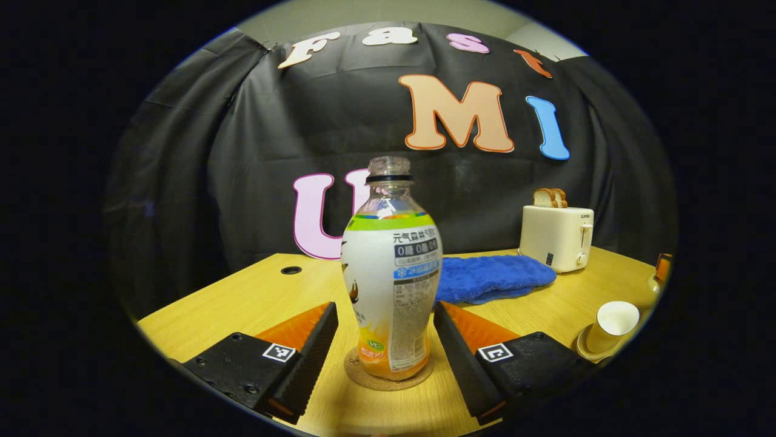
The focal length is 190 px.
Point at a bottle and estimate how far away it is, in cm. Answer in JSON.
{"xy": [391, 241], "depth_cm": 8.8}
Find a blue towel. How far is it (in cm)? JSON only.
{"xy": [481, 280], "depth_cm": 26.5}
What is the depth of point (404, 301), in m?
0.089
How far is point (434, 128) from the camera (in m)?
0.477
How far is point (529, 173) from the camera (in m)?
0.496
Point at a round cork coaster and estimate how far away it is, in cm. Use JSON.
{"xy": [351, 365], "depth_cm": 13.5}
